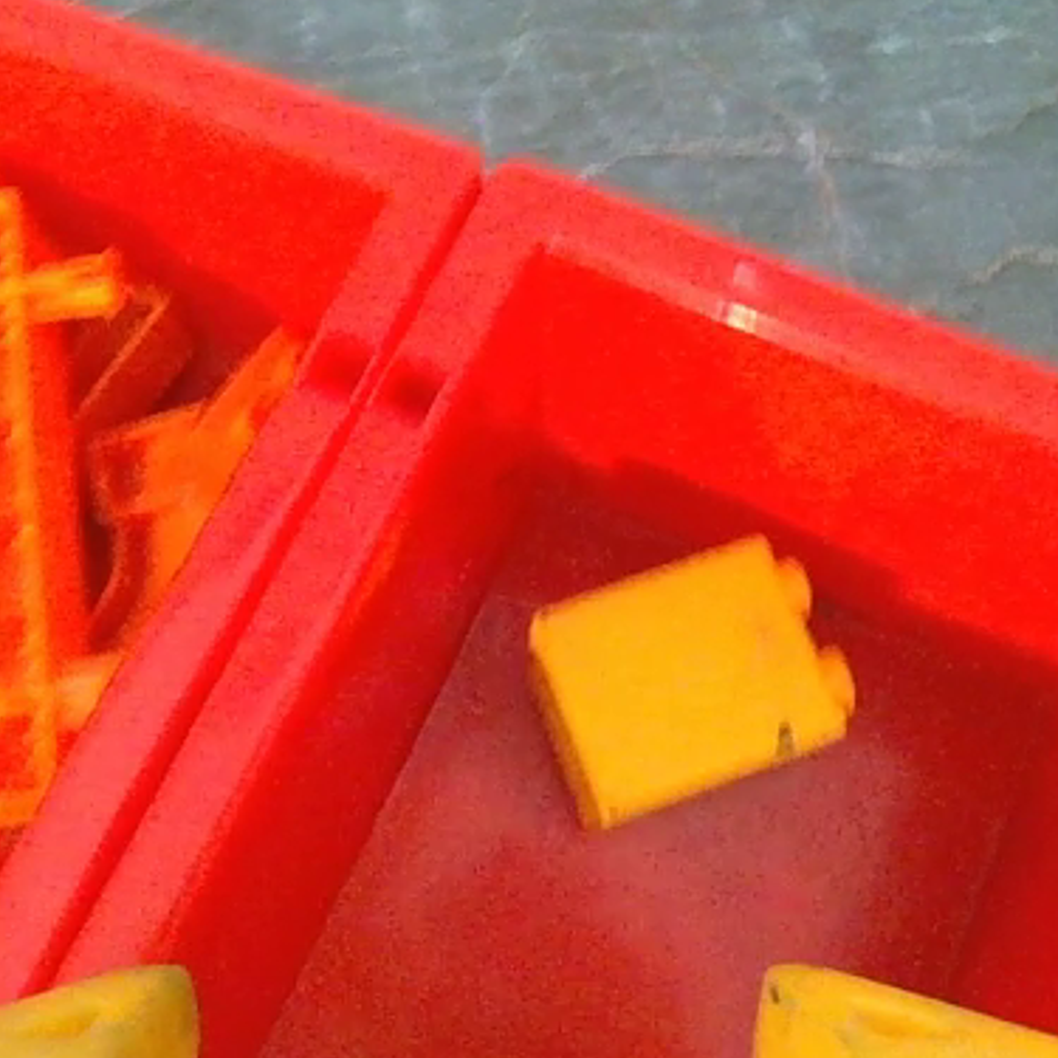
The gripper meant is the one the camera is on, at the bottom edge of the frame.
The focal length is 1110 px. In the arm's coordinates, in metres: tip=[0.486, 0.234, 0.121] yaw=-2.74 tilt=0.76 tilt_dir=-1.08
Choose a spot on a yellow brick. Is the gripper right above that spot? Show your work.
Yellow brick: pixel (689, 678)
Where the gripper would land: (524, 983)
Offset right in the picture ≈ 0.026 m
Offset up in the picture ≈ 0.044 m
Picture right, in the arm's axes = (cos(yaw), sin(yaw)) = (cos(-2.74), sin(-2.74)) = (-0.920, -0.391)
Picture up, in the arm's axes = (-sin(yaw), cos(yaw)) = (0.391, -0.920)
Move = offset right × picture right + offset up × picture up = 0.026 × (-0.920, -0.391) + 0.044 × (0.391, -0.920) = (-0.007, -0.051) m
Goal = tip + move = (0.486, 0.234) + (-0.007, -0.051) = (0.479, 0.183) m
Length of the move = √((-0.007)² + (-0.051)²) = 0.051 m
Lined up (within 0.02 m)? 0.051 ≥ 0.02, so no
